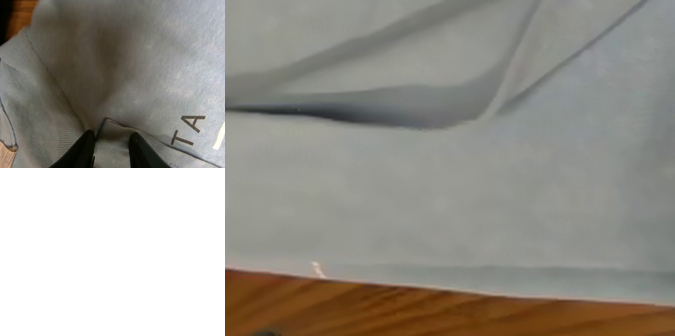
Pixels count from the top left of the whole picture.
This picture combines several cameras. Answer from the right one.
distance camera the hem at pixel (655, 294)
Report lengths in mm.
Answer:
roughly 219mm
Give me the depth of point (482, 216). Report lengths in mm.
Answer:
roughly 250mm
Which is the more distant of point (530, 316) and point (571, 103)?
Answer:
point (530, 316)
So how far away from us is point (387, 95) in this picture in mm?
Answer:
roughly 249mm
Next, the distance between the hem at pixel (655, 294) and point (530, 316). Report lengths in mm.
Answer:
roughly 58mm
Point (314, 302) is less than 200mm from camera, true?
Answer:
no
What is the distance between the camera and point (310, 99) in mm?
Answer:
roughly 277mm
